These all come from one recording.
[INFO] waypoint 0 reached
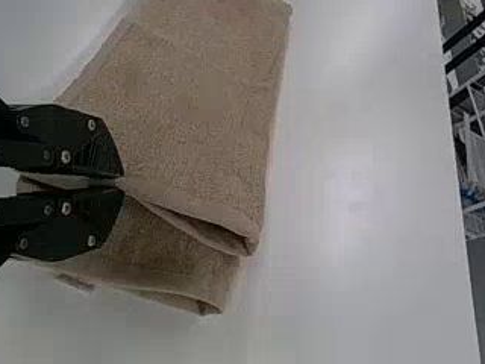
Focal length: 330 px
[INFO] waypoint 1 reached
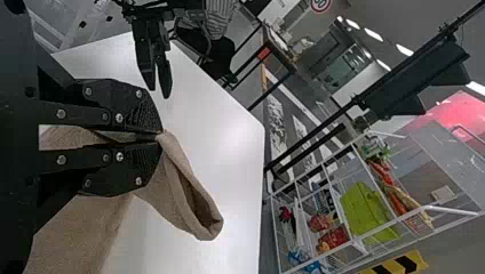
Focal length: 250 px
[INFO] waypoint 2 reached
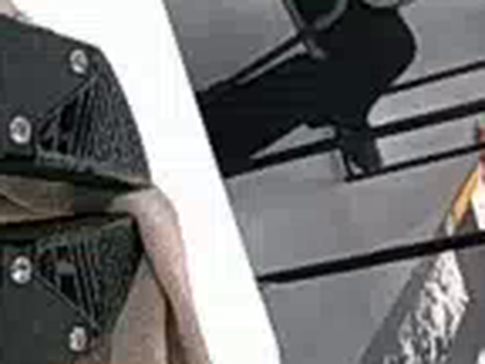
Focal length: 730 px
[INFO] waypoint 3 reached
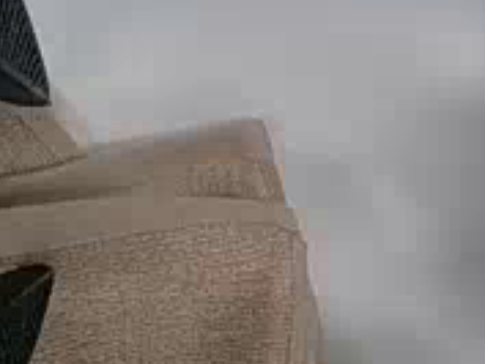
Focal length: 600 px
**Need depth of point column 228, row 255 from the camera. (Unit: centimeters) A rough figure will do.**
24

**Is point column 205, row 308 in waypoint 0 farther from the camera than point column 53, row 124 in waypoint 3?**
yes

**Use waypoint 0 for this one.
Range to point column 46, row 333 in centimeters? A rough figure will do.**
22

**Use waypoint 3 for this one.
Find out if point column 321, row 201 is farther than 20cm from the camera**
yes

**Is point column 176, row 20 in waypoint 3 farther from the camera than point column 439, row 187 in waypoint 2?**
no

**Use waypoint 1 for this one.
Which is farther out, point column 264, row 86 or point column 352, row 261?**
point column 264, row 86

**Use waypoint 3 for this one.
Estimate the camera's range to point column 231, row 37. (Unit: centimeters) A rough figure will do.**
23

